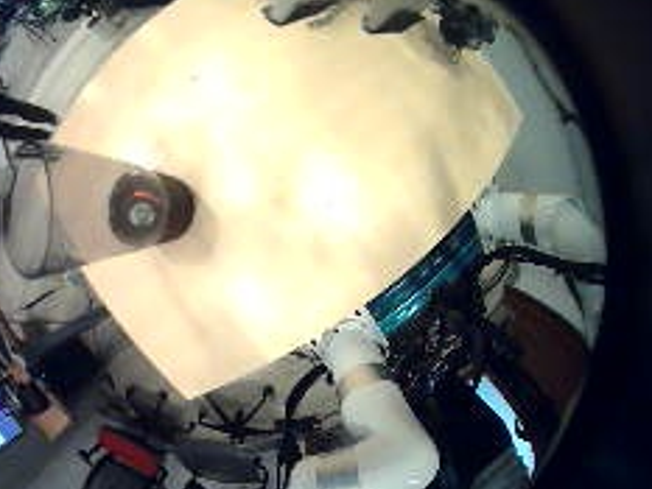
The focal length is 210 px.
(1) I want to know how far the spot at pixel (370,163) is from the camera. [inches] Round it.
Solution: The distance from the camera to the spot at pixel (370,163) is 14in.
(2) At what distance from the camera does the spot at pixel (174,414) appear in inches? Round it.
Solution: From the viewpoint of this photo, the spot at pixel (174,414) is 41in away.
(3) What's the depth of the spot at pixel (362,104) in this frame in inches? Round it.
Solution: From where the picture was taken, the spot at pixel (362,104) is about 13in away.
